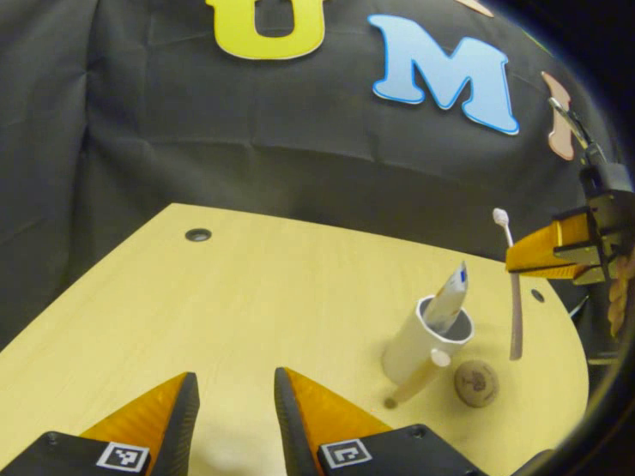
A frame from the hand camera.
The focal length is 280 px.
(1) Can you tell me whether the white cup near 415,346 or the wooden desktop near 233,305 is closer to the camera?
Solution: the white cup
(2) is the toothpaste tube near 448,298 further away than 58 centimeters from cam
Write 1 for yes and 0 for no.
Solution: 0
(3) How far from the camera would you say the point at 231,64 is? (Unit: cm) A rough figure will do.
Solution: That's 61 centimeters.
